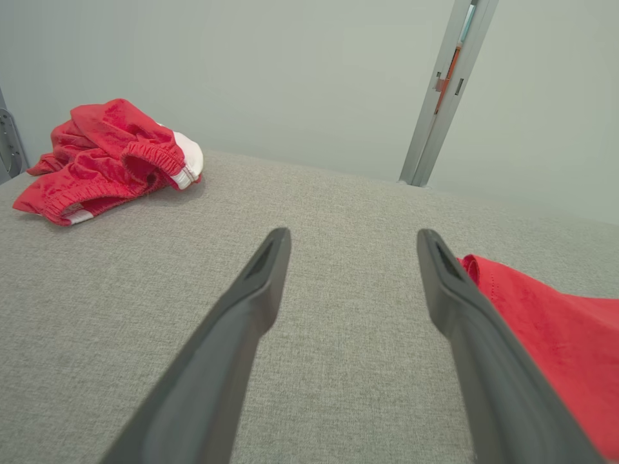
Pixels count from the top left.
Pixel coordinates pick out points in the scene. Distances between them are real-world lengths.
Prompt: What's the as-the-crow-flies distance from pixel x=362, y=145 to pixel x=278, y=279? Roughly is fine. Answer in a sentence.
Response: The vector from pixel x=362, y=145 to pixel x=278, y=279 has a length of 696mm.

Prompt: So how far away from us is pixel x=362, y=145 in this picture? Roughly is fine. Answer in a sentence.
Response: The depth of pixel x=362, y=145 is 737mm.

Prompt: Measure pixel x=183, y=170 to pixel x=78, y=134, straight line. Roughly is fine. Answer in a sentence.
Response: The 3D distance between pixel x=183, y=170 and pixel x=78, y=134 comes to 135mm.

